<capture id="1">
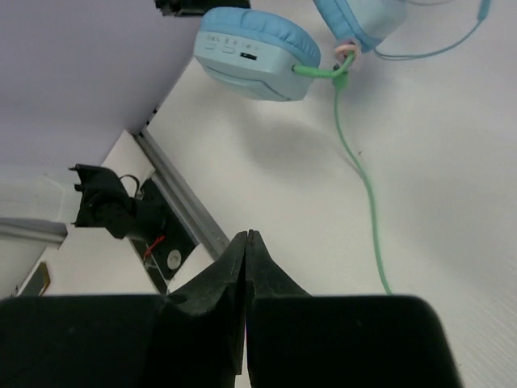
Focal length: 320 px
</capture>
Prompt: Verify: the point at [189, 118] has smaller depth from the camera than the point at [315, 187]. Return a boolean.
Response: false

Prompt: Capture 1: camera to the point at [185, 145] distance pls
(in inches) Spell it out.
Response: twenty-two inches

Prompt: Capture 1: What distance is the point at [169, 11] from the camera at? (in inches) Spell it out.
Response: thirteen inches

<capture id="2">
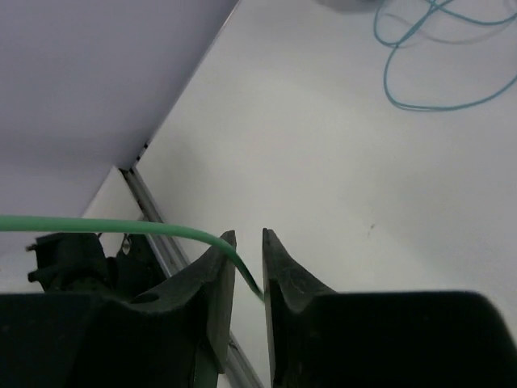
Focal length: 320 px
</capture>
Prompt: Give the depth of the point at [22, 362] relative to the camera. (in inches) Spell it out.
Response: one inch

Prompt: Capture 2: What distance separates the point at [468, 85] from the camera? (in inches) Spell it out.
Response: eleven inches

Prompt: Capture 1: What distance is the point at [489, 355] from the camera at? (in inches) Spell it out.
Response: nine inches

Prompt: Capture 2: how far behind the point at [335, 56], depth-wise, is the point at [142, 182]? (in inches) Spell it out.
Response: eight inches

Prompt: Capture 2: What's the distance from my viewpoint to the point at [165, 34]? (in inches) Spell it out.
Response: twenty-two inches

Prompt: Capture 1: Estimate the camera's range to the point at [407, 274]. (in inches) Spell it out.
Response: eleven inches

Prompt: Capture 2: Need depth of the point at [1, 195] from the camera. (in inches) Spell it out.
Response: twenty-two inches

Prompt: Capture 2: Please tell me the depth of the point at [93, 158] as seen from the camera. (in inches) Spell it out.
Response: twenty-four inches

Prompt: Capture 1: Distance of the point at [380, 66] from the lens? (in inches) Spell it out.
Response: fourteen inches

